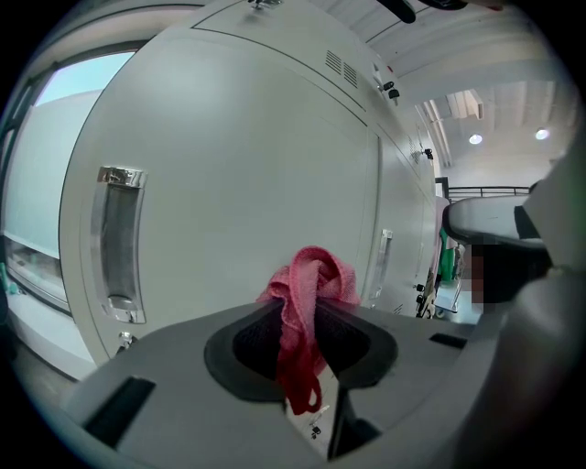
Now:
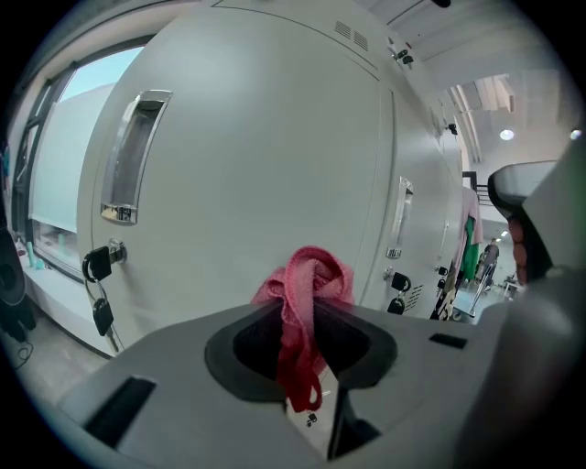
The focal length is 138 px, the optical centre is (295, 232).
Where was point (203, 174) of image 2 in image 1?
[206, 278]
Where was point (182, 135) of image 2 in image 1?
[173, 236]
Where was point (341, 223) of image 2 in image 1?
hidden
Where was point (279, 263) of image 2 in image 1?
hidden
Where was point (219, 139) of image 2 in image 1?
[216, 240]
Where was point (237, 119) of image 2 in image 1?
[232, 213]
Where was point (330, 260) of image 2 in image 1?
on the gripper
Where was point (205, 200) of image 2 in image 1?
[213, 300]
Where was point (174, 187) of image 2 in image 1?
[178, 292]
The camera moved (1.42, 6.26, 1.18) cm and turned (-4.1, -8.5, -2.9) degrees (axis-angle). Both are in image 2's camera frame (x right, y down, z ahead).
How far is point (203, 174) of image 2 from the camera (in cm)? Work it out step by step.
In image 1: (206, 278)
Lens distortion: too large to triangulate
Depth ≈ 8.1 cm
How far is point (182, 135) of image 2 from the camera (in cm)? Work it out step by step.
In image 1: (173, 236)
Lens distortion: too large to triangulate
Depth ≈ 7.0 cm
